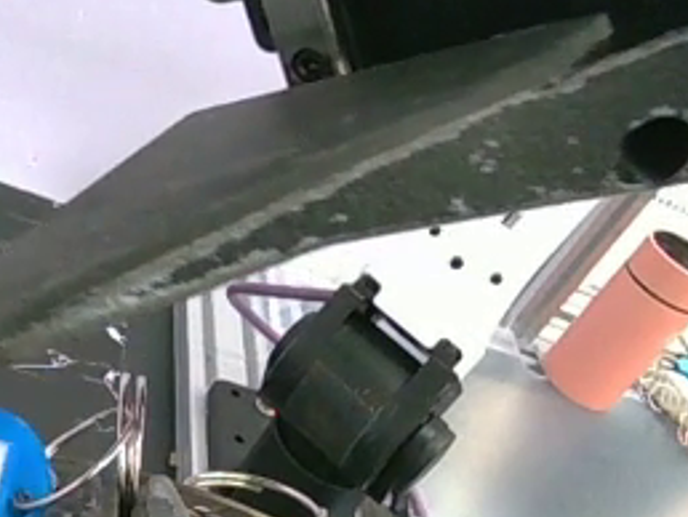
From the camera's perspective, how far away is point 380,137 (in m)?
0.112

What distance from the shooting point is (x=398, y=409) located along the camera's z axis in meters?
0.462

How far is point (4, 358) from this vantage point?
0.101 meters

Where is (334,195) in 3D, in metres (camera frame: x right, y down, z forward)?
(-0.001, -0.006, 0.110)

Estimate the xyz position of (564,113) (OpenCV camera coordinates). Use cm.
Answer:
(2.3, -1.5, 11.9)

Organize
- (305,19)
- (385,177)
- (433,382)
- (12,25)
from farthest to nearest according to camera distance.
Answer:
(12,25), (433,382), (305,19), (385,177)

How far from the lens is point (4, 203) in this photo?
2.231 feet

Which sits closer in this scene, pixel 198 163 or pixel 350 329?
pixel 198 163

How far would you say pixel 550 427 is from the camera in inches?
31.47

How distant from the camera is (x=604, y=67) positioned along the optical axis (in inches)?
4.71

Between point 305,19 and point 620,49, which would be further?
point 305,19

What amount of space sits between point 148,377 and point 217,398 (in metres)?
0.044

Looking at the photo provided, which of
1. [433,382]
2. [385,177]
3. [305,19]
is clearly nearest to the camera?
[385,177]

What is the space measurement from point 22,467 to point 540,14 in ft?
0.301

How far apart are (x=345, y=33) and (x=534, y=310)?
0.734 meters

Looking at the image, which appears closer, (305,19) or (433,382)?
(305,19)

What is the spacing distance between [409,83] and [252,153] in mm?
21

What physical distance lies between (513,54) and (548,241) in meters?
0.376

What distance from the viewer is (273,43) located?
17.2 cm

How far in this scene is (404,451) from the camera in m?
0.473

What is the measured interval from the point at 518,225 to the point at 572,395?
40.3 cm

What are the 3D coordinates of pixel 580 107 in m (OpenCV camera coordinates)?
(0.024, -0.016, 0.120)

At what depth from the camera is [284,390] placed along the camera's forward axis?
18.86 inches
